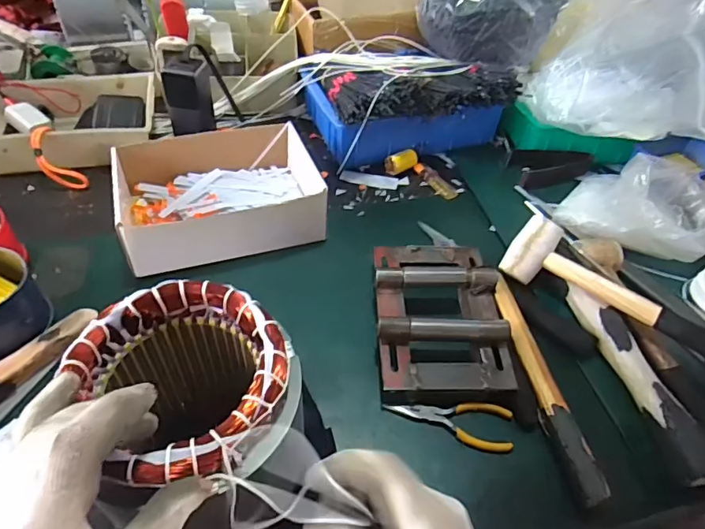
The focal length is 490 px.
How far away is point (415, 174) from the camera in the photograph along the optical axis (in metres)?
0.767

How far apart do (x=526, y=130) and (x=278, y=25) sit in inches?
18.91

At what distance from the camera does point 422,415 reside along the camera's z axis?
476 mm

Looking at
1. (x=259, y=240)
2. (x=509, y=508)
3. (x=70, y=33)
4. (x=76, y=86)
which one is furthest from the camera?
(x=70, y=33)

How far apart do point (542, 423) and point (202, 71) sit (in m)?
0.644

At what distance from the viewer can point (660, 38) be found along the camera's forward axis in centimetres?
59.7

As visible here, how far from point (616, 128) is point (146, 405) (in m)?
0.727

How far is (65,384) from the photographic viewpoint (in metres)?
0.278

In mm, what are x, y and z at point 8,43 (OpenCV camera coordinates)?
(-618, -397, 874)

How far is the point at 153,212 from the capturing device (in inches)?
25.43

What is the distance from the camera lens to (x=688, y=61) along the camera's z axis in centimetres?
58.8

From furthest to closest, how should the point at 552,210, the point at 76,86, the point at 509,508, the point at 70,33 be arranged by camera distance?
the point at 70,33 → the point at 76,86 → the point at 552,210 → the point at 509,508

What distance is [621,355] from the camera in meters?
0.507

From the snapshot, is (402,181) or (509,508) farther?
(402,181)

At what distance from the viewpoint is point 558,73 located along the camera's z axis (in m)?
0.756

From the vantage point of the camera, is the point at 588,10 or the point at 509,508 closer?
the point at 509,508

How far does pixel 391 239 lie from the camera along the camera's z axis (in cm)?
65.5

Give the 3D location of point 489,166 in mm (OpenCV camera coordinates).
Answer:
(218, -156, 777)

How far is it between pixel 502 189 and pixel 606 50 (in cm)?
22.7

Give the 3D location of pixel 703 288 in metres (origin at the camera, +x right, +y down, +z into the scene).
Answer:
(0.430, 0.029, 0.597)

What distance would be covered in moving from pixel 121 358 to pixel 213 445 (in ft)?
0.373

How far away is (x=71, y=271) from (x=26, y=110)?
0.335 metres
